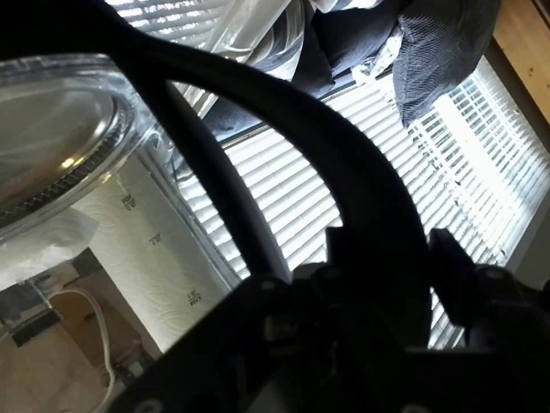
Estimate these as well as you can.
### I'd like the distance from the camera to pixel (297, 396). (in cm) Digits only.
11.3

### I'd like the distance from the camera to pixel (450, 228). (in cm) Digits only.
186.1

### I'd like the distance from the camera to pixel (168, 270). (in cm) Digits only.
35.4

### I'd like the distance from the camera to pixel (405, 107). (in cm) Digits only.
183.5

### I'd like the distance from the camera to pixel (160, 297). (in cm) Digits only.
35.8

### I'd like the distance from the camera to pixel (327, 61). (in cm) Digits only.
126.1

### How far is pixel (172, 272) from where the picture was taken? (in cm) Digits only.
35.4

